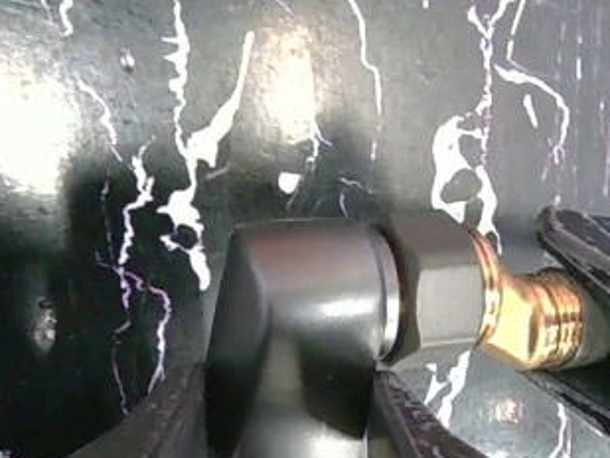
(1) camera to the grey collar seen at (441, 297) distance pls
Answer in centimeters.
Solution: ~13.5 cm
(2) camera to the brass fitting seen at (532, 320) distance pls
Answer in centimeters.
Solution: ~15.0 cm
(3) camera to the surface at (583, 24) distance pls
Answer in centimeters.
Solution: ~25.4 cm
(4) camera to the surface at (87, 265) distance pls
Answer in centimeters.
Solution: ~18.0 cm
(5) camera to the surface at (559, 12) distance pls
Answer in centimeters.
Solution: ~24.7 cm
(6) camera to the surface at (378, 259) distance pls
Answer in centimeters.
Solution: ~13.4 cm
